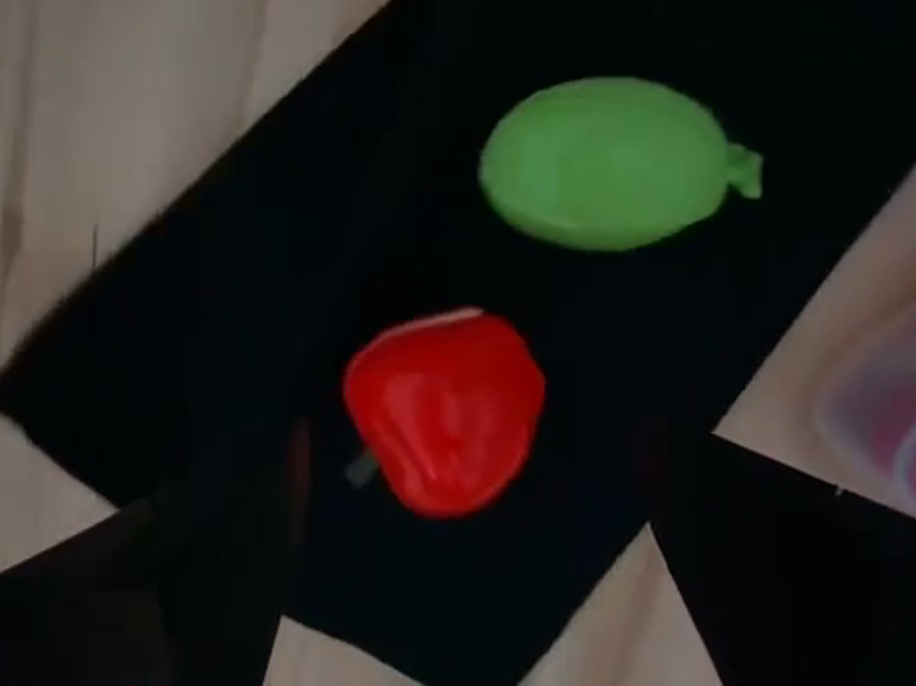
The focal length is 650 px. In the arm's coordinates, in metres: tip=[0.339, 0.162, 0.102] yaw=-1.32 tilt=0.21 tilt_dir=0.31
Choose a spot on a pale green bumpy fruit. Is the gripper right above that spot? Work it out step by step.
Pale green bumpy fruit: pixel (612, 164)
Spot straight below the gripper: (460, 370)
Offset right in the picture ≈ 0.037 m
Offset up in the picture ≈ 0.053 m
Picture right, in the arm's axes = (cos(yaw), sin(yaw)) = (cos(-1.32), sin(-1.32)) = (0.248, -0.969)
Picture up, in the arm's axes = (-sin(yaw), cos(yaw)) = (0.969, 0.248)
Move = offset right × picture right + offset up × picture up = 0.037 × (0.248, -0.969) + 0.053 × (0.969, 0.248) = (0.061, -0.023) m
Target = tip + move = (0.339, 0.162) + (0.061, -0.023) = (0.400, 0.139) m
Length of the move = √(0.061² + (-0.023)²) = 0.065 m
Lined up (within 0.02 m)? 0.065 ≥ 0.02, so no
